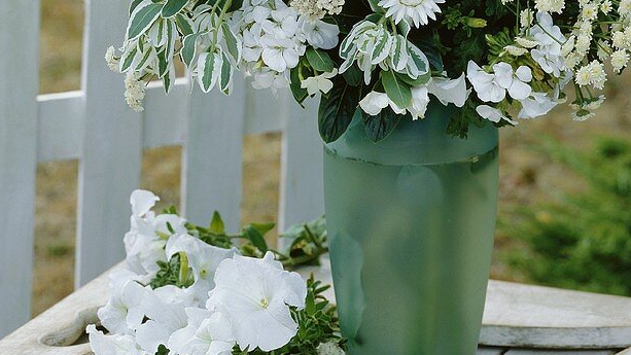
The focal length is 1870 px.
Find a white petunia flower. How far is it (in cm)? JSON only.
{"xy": [257, 300], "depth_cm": 127.3}
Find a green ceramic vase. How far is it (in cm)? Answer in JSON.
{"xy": [411, 257], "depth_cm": 132.3}
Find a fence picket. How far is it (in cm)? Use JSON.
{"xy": [104, 144], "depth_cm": 180.0}
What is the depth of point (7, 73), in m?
1.713
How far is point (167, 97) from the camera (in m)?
1.820
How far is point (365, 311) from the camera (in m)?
1.344
